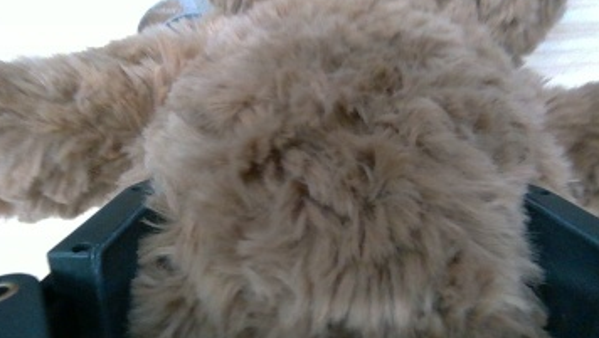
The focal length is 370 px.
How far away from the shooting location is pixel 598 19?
7.49 inches

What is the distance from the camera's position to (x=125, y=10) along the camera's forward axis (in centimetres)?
24.0

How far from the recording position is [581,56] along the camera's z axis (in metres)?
0.186

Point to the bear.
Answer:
(342, 189)

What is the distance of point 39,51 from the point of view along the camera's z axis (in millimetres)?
236

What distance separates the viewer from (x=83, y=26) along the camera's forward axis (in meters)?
0.240

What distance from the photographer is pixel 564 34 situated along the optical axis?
0.191m

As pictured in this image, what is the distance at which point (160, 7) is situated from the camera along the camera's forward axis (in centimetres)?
23.6
